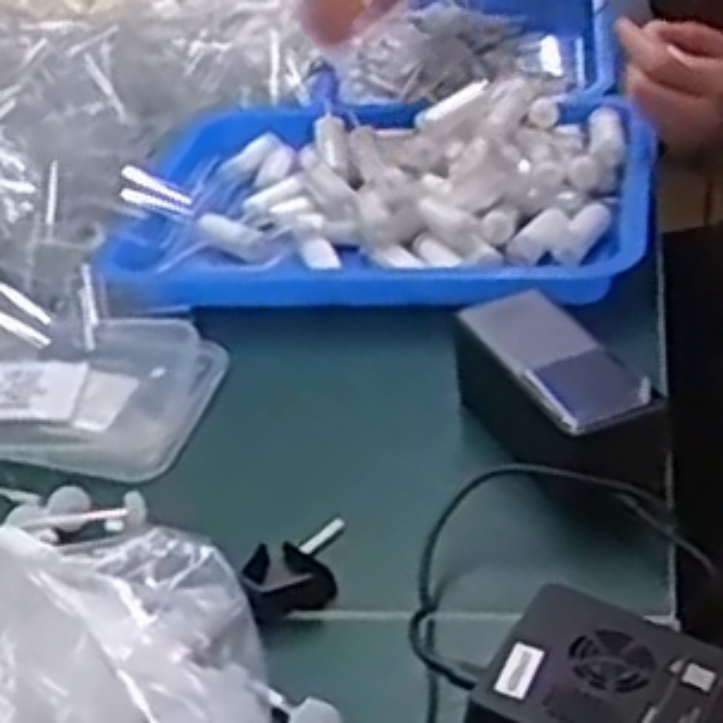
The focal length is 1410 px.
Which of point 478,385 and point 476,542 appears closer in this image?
point 476,542

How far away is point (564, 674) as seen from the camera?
489 millimetres

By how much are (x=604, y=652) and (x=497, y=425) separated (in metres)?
0.226

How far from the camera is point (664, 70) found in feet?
2.797

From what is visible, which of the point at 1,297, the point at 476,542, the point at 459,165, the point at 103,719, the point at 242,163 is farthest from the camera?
the point at 242,163

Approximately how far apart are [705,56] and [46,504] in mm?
473

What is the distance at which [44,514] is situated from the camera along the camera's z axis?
67.3 cm

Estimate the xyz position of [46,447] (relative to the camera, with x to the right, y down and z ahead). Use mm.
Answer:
(-163, 45, 732)

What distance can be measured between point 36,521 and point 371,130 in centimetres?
40.8

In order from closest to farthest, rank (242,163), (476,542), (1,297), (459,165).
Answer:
(476,542)
(1,297)
(459,165)
(242,163)

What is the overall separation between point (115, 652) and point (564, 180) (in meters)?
0.467

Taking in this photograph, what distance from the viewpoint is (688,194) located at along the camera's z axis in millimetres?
1405

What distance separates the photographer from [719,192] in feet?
4.581

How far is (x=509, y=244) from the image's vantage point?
0.847 m

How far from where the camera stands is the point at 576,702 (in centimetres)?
47.8

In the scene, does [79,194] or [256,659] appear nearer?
[256,659]

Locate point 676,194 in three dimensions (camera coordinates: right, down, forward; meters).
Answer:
(0.313, -0.166, 1.409)

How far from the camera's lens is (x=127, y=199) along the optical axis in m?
0.924

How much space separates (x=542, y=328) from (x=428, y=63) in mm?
427

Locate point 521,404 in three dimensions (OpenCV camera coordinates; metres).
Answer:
(0.077, 0.021, 0.684)

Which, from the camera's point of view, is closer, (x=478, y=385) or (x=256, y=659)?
(x=256, y=659)

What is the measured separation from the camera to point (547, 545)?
25.21 inches

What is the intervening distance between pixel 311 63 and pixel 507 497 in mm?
550
